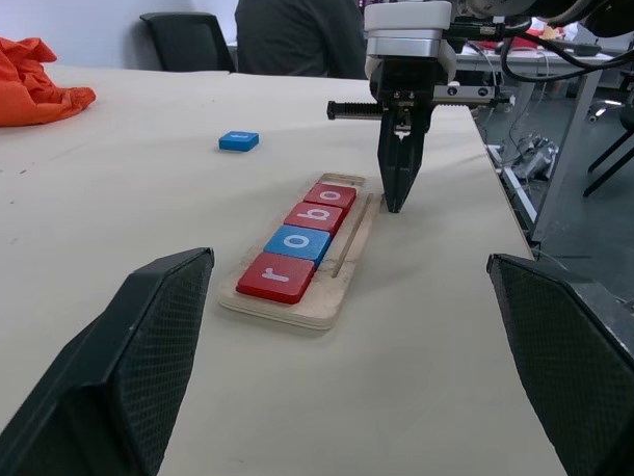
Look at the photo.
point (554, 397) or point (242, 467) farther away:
point (242, 467)
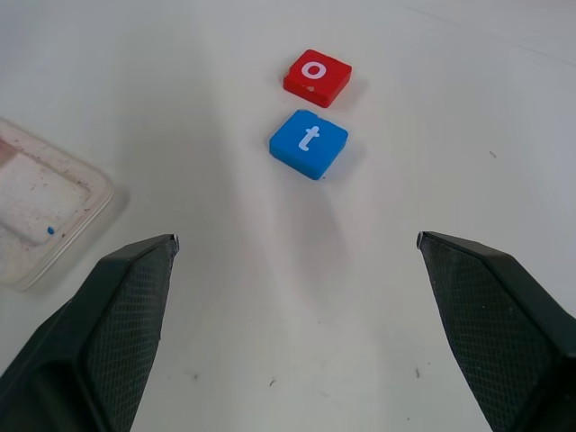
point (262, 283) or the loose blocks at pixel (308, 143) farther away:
the loose blocks at pixel (308, 143)
